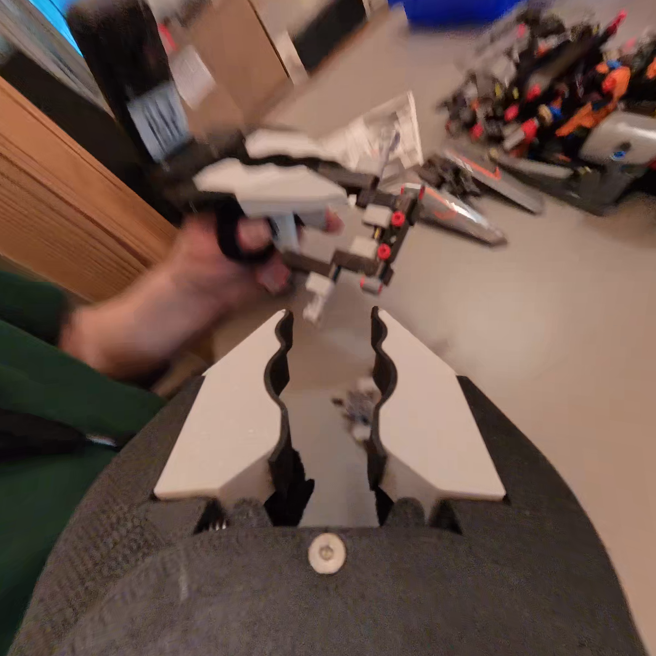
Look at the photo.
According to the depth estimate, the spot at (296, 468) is 8.3 in from the camera.
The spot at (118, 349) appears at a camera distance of 12.9 in.
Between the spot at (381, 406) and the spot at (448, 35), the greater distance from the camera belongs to the spot at (448, 35).
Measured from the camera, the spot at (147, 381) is 16.8 in away.
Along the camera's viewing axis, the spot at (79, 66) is 156.5 in out.
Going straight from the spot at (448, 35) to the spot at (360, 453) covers 20.2 in.
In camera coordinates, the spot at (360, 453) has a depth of 7.7 in.
